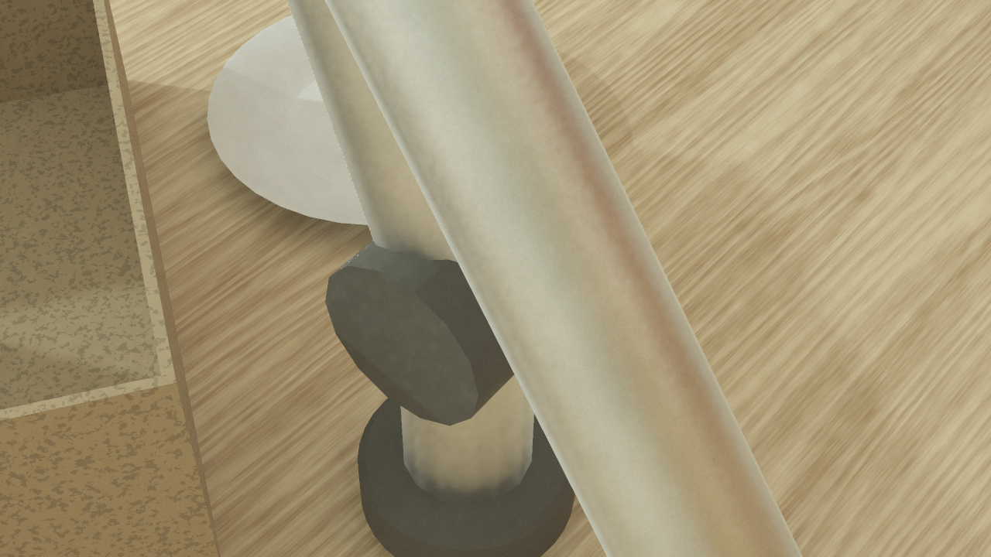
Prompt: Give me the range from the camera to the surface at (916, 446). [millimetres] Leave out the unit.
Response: 747

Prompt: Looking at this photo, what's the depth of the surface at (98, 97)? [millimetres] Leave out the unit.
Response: 921

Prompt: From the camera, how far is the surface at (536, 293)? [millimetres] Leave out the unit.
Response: 473

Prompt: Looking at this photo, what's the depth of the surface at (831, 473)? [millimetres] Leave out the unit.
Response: 735

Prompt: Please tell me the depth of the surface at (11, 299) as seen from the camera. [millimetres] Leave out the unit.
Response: 804

